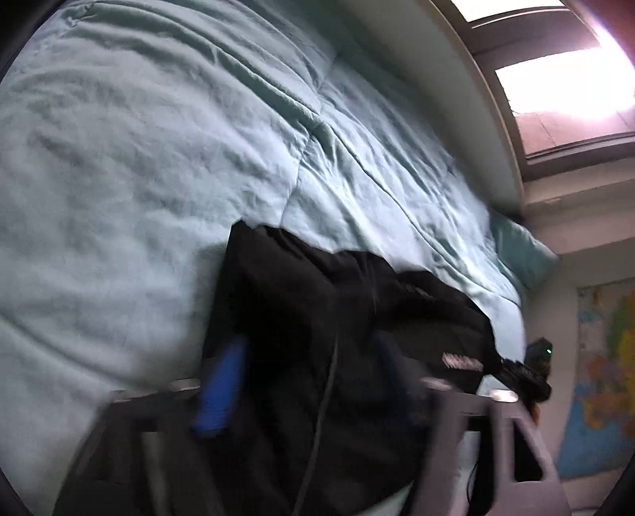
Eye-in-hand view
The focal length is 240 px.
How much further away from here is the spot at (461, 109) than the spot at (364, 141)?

approximately 0.107m

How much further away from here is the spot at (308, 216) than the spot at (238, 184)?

approximately 0.050m

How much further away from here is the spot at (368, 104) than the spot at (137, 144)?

approximately 0.212m

